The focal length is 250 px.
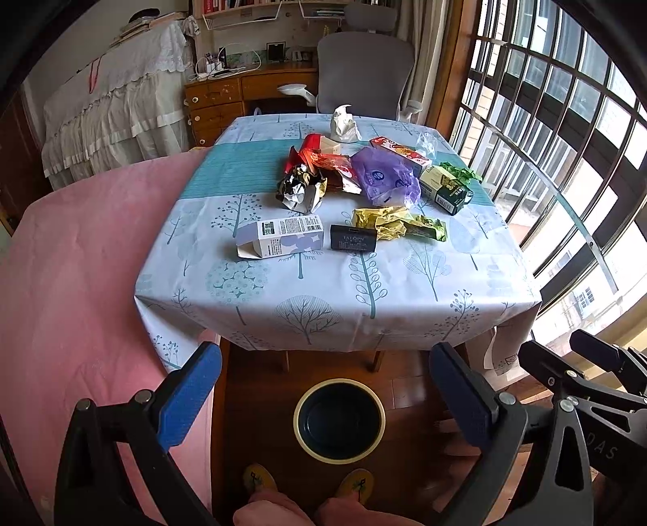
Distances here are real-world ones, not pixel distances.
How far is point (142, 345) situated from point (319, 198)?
42.8cm

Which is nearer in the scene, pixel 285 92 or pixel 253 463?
pixel 253 463

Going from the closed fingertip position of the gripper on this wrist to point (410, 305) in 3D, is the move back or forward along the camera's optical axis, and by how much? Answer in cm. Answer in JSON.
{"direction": "forward", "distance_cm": 17.2}

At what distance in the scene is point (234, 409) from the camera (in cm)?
77.3

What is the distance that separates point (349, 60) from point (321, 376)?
1429mm

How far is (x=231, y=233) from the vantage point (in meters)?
0.358

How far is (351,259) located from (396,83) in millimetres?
1091

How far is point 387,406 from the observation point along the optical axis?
0.805 metres

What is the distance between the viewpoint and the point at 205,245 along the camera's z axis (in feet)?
1.127

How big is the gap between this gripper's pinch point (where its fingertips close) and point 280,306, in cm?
17.4

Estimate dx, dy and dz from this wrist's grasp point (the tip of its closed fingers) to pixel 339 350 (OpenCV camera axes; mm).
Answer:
(29, 94, 277)

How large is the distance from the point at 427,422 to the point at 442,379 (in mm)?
915

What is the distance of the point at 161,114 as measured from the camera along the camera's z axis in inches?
38.56

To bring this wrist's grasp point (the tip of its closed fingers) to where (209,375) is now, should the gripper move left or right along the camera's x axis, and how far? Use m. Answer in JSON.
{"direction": "left", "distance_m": 0.050}

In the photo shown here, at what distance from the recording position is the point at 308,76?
0.981 meters

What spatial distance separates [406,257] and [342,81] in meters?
1.117

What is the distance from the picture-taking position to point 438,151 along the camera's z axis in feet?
1.860

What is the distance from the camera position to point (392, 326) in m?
0.325

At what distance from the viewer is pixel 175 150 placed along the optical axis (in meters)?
1.219

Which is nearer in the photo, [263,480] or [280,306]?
[280,306]

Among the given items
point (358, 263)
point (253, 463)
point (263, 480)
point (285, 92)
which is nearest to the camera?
point (358, 263)

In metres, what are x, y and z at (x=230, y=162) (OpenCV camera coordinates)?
(-0.201, -0.244, 0.481)

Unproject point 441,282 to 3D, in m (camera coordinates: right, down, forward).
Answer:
(0.166, 0.012, 0.321)

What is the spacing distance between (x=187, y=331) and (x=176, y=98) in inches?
56.82

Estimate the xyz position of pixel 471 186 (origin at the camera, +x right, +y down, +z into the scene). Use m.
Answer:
(0.348, -0.204, 0.480)

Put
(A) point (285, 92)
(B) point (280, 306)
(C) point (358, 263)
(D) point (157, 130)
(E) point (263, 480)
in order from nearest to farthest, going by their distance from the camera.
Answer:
(B) point (280, 306) < (C) point (358, 263) < (E) point (263, 480) < (A) point (285, 92) < (D) point (157, 130)

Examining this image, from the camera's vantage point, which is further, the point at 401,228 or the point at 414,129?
the point at 414,129
